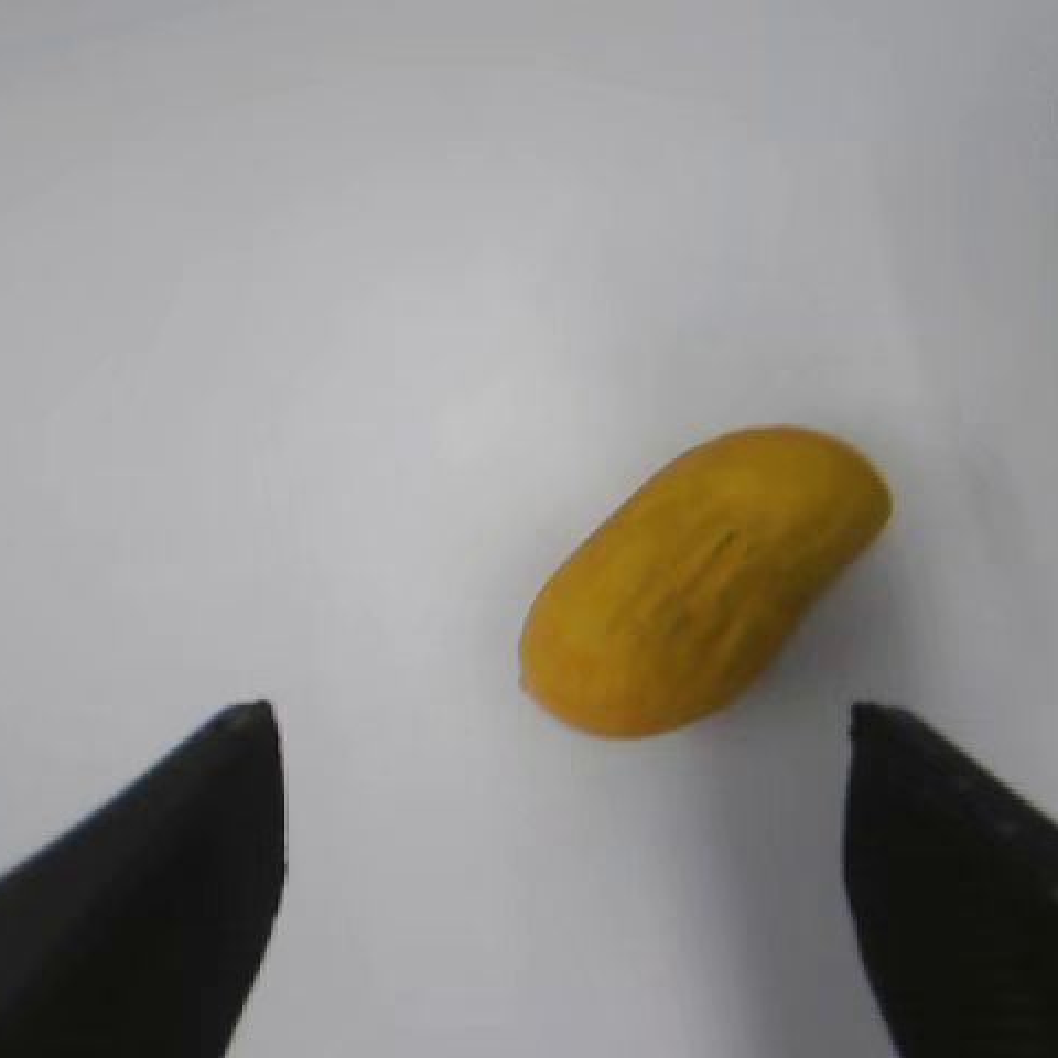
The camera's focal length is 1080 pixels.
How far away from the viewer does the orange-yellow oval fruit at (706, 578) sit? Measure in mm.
283 millimetres or so.
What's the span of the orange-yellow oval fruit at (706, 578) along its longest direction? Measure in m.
I make the orange-yellow oval fruit at (706, 578) about 0.106 metres.
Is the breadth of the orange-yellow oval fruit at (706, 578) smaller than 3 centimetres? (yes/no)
no
